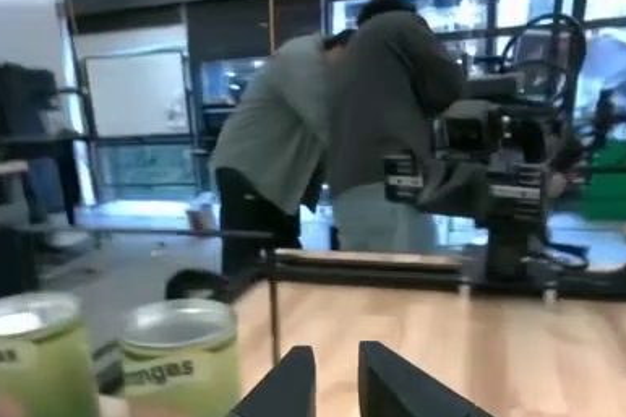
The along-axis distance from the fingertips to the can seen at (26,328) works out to 169 mm.
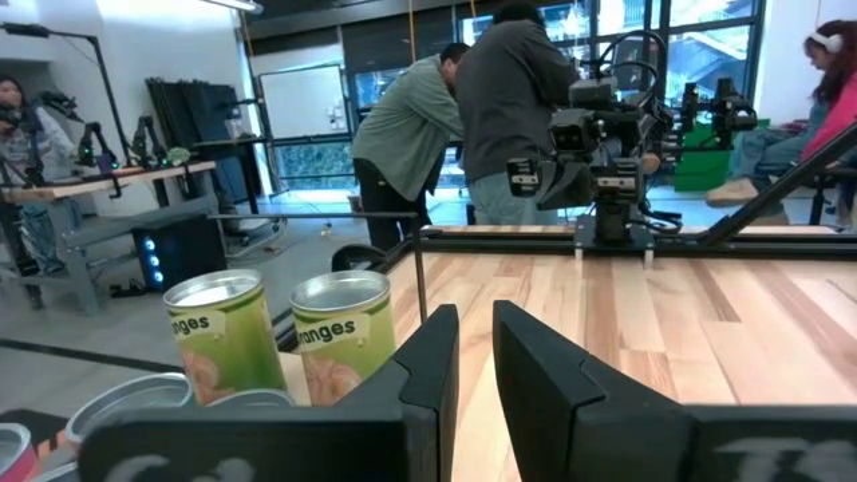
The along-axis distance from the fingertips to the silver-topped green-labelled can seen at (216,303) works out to 165 mm.
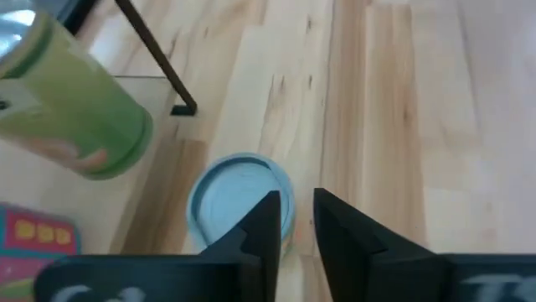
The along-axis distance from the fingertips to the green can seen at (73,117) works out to 42 mm.
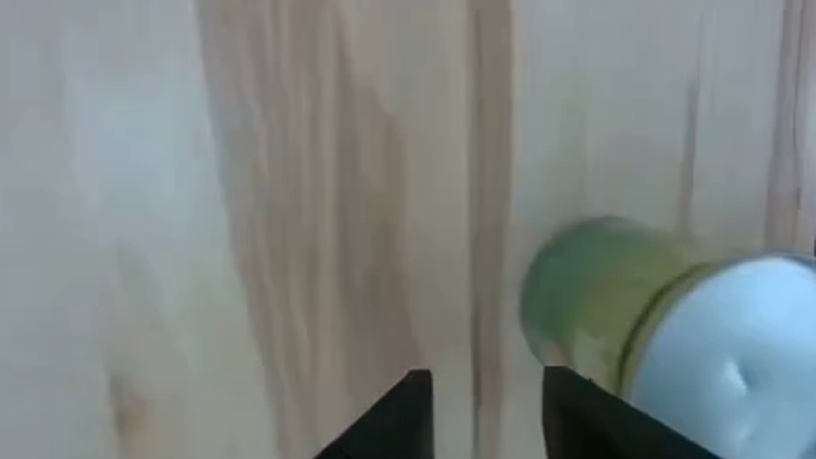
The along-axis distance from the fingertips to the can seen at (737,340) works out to 19 mm.
